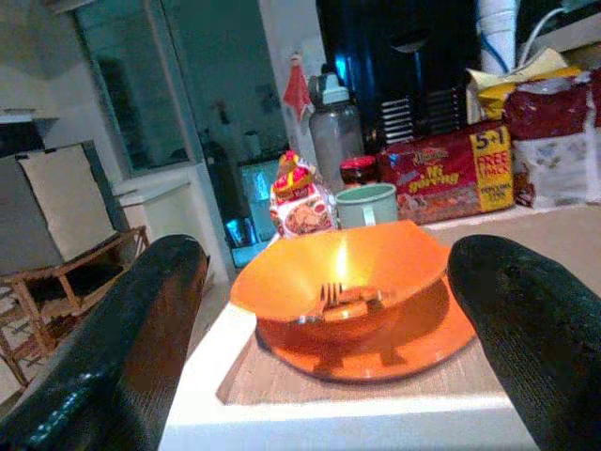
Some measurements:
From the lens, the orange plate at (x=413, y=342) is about 28.7 cm away.
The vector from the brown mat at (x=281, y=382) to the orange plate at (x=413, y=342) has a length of 10.6 cm.
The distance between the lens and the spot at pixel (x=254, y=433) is 26.8 cm.
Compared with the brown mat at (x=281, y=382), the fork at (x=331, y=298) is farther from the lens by 8.3 cm.
